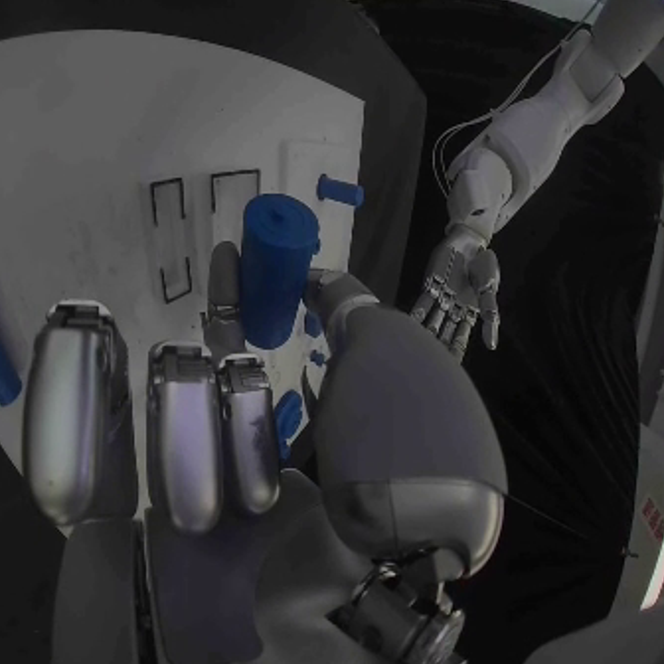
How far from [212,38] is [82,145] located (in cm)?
9.2

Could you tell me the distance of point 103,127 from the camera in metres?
0.076

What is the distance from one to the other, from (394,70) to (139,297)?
1.440 ft

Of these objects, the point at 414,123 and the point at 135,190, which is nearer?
the point at 135,190

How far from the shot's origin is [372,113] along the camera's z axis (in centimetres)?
31.1

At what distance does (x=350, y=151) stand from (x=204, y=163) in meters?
0.201

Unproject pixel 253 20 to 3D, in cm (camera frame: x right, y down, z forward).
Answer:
(-4.4, -16.9, 12.5)

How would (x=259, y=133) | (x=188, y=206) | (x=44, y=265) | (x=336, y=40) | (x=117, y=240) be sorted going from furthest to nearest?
(x=336, y=40) → (x=259, y=133) → (x=188, y=206) → (x=117, y=240) → (x=44, y=265)

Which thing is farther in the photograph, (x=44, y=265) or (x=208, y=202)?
(x=208, y=202)

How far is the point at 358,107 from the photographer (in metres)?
0.274

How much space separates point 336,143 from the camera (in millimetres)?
253

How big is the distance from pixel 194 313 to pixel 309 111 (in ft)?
0.555

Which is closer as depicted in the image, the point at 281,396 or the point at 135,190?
the point at 135,190

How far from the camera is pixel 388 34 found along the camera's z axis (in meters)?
0.963

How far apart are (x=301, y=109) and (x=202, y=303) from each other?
0.153 meters

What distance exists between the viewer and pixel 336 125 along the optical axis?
0.244m

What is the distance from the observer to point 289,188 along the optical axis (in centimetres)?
20.6

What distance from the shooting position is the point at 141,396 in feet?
0.454

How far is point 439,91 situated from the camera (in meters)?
0.959

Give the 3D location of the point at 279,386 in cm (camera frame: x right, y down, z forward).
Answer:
(-6.0, 5.1, 30.2)

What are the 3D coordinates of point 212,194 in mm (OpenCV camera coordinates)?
(-68, -65, 135)

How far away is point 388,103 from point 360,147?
0.117 metres

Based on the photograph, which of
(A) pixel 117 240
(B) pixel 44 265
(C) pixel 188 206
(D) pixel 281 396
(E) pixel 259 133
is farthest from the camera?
(D) pixel 281 396
